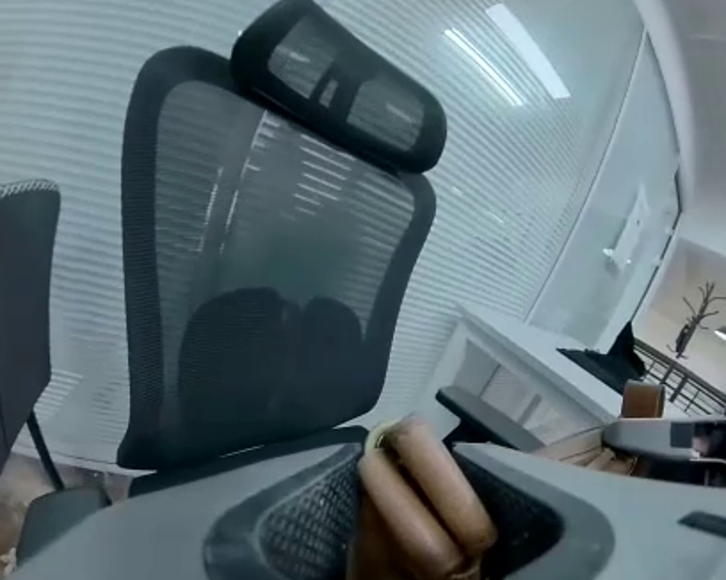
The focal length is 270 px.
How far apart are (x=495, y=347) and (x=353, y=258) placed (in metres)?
0.448

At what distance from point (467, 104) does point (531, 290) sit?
0.682 m

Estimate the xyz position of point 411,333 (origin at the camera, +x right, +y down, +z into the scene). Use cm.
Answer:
(13.8, 12.4, 74.5)

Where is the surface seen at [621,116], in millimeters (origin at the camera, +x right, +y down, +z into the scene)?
(1018, -760, 703)

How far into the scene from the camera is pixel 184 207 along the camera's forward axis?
0.958 feet

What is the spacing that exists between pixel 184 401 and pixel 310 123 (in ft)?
1.364

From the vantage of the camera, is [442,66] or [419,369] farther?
[419,369]

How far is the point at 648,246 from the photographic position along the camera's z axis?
47.68 inches

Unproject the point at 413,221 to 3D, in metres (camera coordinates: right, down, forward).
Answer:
(0.096, -0.134, 0.510)

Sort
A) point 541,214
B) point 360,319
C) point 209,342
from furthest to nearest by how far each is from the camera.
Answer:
point 541,214
point 360,319
point 209,342

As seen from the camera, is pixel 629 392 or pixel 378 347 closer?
pixel 629 392

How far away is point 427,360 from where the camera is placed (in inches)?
31.91

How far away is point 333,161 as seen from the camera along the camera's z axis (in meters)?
0.400

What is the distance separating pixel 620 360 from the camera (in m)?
0.641

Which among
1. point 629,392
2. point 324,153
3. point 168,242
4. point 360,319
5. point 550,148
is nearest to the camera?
point 629,392

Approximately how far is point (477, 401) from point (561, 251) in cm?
76.9

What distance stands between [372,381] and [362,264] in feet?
0.799

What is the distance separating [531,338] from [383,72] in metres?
0.749

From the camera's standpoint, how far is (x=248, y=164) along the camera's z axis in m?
0.331

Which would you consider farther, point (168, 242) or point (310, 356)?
point (310, 356)

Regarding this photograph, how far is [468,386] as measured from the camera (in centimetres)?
91.5

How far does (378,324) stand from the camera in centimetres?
50.8

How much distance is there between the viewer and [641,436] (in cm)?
11.4
